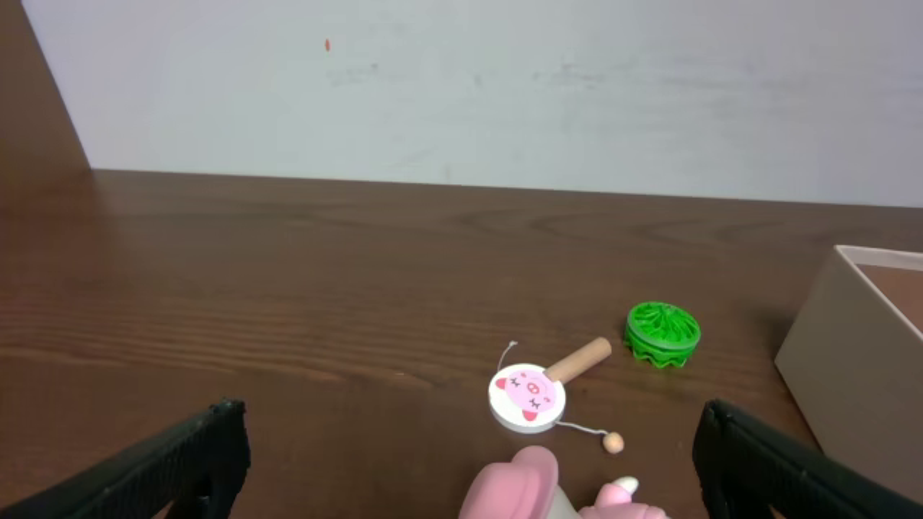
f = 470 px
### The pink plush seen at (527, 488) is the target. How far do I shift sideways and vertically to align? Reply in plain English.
2.7 centimeters right and 10.6 centimeters down should do it.

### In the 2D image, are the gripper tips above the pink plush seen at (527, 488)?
Yes.

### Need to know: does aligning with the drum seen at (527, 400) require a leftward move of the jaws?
no

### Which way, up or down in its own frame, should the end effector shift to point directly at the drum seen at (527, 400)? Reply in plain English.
For pointing at the drum seen at (527, 400), the required vertical shift in the end effector's frame is down.

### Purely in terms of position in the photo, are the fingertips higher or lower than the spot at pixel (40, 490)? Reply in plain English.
The fingertips are higher in the photo.

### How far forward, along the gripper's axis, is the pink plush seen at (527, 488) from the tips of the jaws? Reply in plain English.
Close to 6.8 centimeters.

